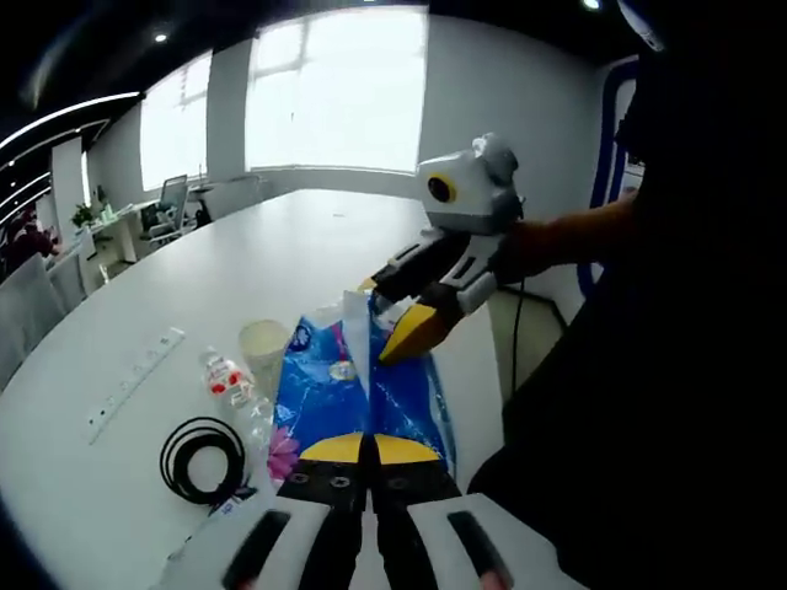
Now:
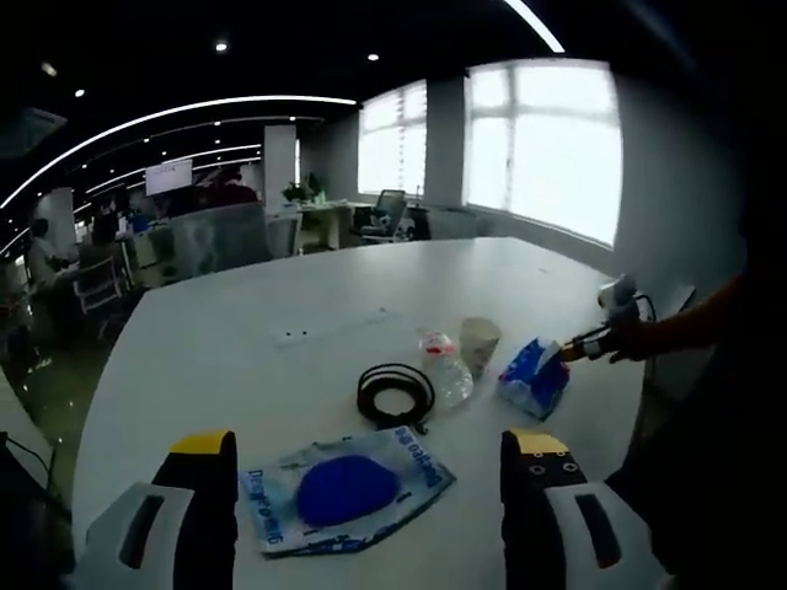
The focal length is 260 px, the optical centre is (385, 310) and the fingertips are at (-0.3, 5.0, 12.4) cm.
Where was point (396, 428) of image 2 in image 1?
[223, 506]
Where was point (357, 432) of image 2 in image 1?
[194, 524]
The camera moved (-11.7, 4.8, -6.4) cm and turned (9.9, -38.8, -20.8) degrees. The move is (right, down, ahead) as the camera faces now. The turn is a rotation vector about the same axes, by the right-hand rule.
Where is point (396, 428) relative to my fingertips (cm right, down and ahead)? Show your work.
Same point in image 1: (223, 506)
Lens distortion: too large to triangulate
Depth by eye ≈ 31.1 cm
Right of the camera ≈ 1.4 cm
Down from the camera ≈ 15.2 cm
From the fingertips = (right, down, depth) − fingertips = (1.4, 15.2, 31.1) − (-0.3, 5.0, 12.4) = (1.7, 10.2, 18.7) cm
Between the fingers? no
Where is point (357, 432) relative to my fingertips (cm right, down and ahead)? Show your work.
Same point in image 1: (194, 524)
Lens distortion: too large to triangulate
Depth by eye ≈ 32.2 cm
Right of the camera ≈ -3.8 cm
Down from the camera ≈ 16.4 cm
From the fingertips = (right, down, depth) − fingertips = (-3.8, 16.4, 32.2) − (-0.3, 5.0, 12.4) = (-3.5, 11.4, 19.8) cm
Between the fingers? no
